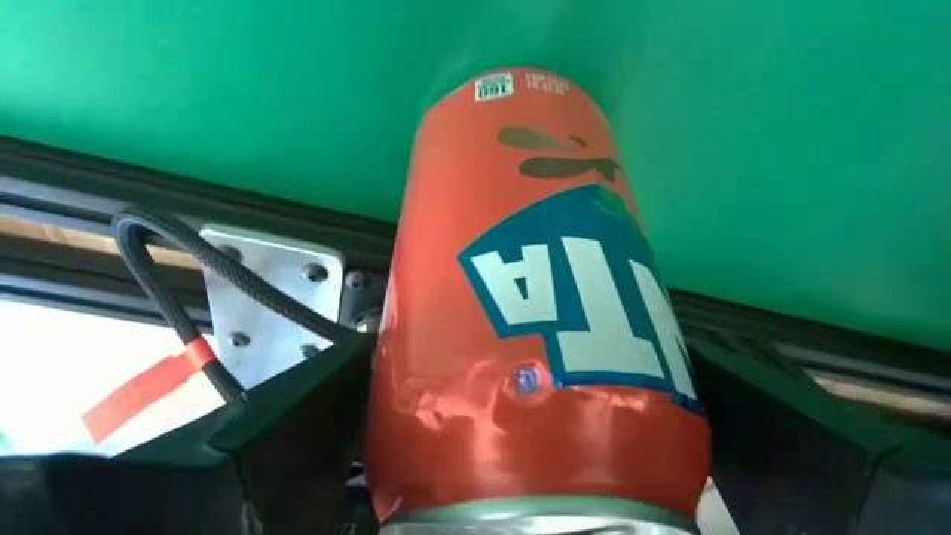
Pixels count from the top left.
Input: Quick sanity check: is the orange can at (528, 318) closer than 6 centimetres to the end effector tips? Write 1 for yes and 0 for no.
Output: 1
